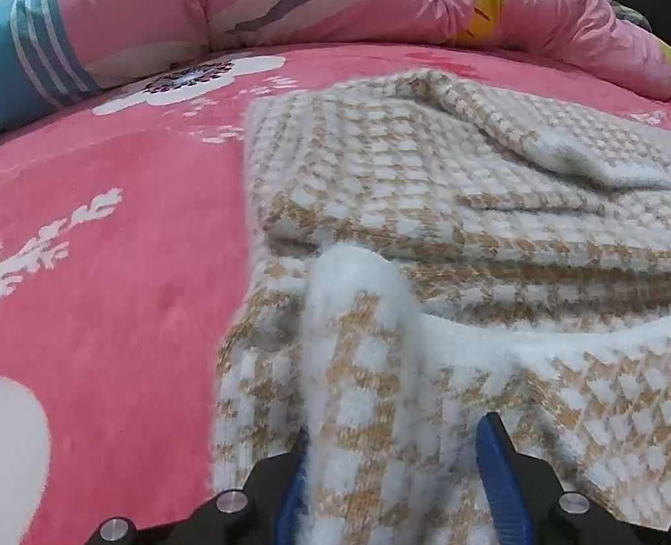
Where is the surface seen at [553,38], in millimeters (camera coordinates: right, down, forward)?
(375, -455, 587)

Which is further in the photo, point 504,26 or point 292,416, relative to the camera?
point 504,26

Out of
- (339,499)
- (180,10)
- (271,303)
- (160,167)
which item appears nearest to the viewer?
(339,499)

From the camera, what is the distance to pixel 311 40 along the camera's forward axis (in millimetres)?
585

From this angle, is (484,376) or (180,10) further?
(180,10)

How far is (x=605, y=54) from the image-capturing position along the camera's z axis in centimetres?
55.5

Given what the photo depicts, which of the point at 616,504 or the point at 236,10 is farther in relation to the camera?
the point at 236,10

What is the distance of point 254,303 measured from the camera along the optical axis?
11.7 cm

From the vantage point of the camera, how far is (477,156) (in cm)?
19.3

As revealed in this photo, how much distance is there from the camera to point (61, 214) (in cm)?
21.4

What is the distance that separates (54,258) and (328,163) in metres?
0.153

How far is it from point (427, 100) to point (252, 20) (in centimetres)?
44.5

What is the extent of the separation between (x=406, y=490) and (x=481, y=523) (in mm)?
26

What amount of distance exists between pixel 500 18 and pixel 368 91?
50.7cm

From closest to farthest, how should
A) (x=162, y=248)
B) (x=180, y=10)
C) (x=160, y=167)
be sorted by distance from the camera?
(x=162, y=248) → (x=160, y=167) → (x=180, y=10)

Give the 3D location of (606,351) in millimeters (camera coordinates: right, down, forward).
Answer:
(86, 23, 107)

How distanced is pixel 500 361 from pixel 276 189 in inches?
3.76

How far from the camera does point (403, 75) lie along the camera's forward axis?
0.265 meters

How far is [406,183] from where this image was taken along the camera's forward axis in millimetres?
160

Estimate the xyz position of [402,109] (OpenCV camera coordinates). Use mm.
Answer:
(32, -86, 200)

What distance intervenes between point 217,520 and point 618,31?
2.928 feet

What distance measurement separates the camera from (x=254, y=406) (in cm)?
10.1

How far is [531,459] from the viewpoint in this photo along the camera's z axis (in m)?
0.081
